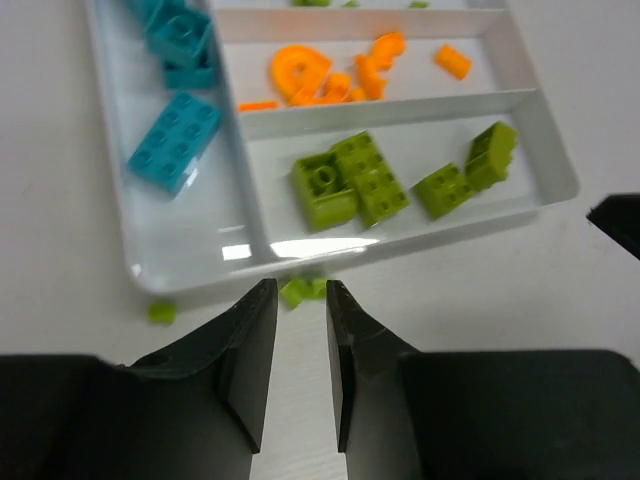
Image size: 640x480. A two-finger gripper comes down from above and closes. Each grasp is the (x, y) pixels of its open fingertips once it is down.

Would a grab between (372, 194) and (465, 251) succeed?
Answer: No

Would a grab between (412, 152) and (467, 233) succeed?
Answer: Yes

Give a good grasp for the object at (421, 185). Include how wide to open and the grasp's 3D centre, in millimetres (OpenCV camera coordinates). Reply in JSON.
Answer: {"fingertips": [[423, 163], [455, 224]], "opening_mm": 55, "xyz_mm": [93, -41, 311]}

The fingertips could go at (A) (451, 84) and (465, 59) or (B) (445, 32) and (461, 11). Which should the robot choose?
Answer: A

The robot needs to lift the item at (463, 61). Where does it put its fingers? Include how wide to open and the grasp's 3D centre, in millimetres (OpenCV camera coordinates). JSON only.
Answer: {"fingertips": [[438, 79], [461, 50]], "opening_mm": 46, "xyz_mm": [116, -163, 351]}

